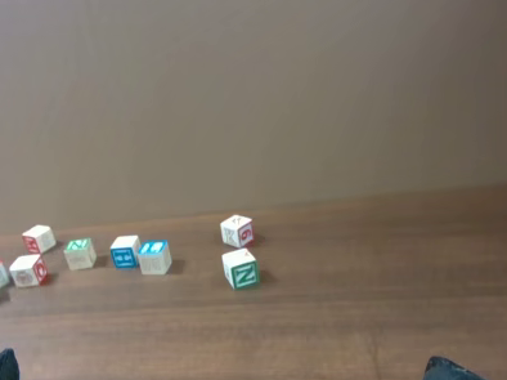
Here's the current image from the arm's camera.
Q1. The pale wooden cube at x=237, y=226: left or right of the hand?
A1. right

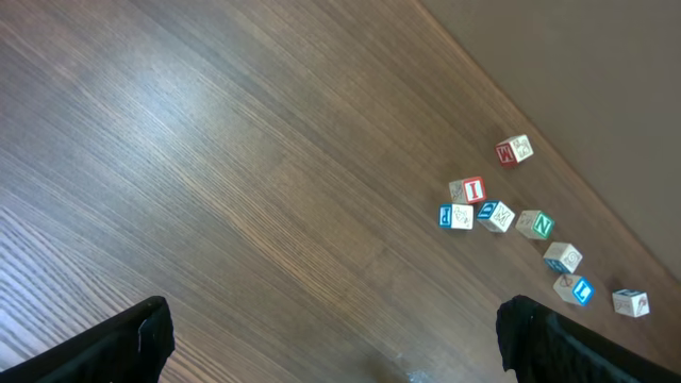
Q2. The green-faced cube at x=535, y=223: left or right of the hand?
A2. right

